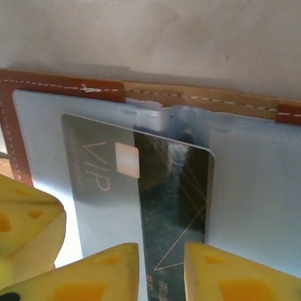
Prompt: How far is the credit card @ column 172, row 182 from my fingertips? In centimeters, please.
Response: approximately 2.2 centimeters

